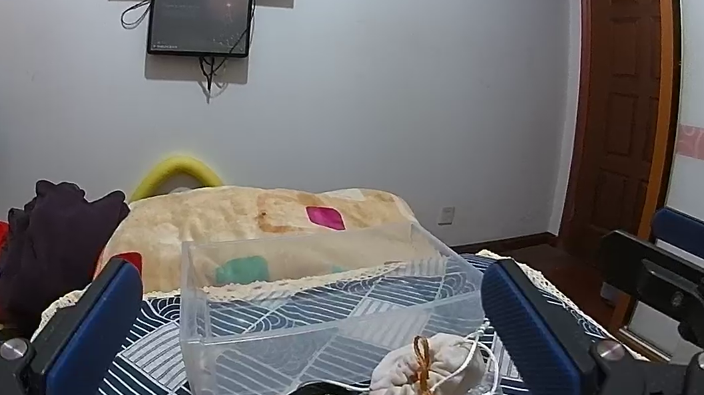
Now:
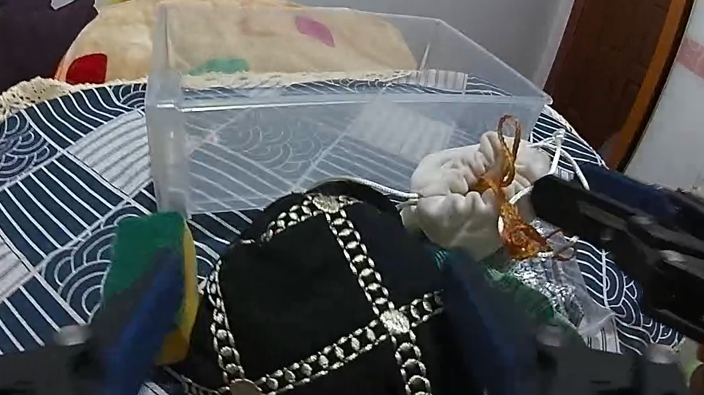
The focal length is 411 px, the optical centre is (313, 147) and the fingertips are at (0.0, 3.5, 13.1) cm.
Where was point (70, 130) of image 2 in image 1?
[121, 336]
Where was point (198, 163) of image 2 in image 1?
[222, 366]
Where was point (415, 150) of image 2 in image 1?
[394, 338]
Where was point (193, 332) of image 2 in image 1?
out of view
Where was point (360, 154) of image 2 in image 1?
[347, 350]
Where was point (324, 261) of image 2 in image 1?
out of view
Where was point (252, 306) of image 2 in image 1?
out of view
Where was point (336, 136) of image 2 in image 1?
[329, 337]
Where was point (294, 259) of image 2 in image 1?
out of view
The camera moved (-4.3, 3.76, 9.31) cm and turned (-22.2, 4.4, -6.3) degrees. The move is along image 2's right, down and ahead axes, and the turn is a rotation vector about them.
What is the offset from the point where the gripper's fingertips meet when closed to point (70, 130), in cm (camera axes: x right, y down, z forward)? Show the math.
In image 1: (121, 336)
Lens distortion: too large to triangulate
Depth ~ 27.0 cm
Right of the camera ~ -18.3 cm
Down from the camera ~ -1.3 cm
Offset = (right, down, depth) - fingertips = (-18.3, -1.3, 27.0) - (0.0, 3.5, 13.1) = (-18.3, -4.8, 13.9) cm
Would the fingertips close on that exact spot? no
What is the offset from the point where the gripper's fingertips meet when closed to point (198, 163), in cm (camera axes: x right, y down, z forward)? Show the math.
In image 1: (222, 366)
Lens distortion: too large to triangulate
Depth ~ 19.7 cm
Right of the camera ~ -5.7 cm
Down from the camera ~ 0.8 cm
Offset = (right, down, depth) - fingertips = (-5.7, 0.8, 19.7) - (0.0, 3.5, 13.1) = (-5.7, -2.7, 6.6) cm
Would the fingertips close on that exact spot? no
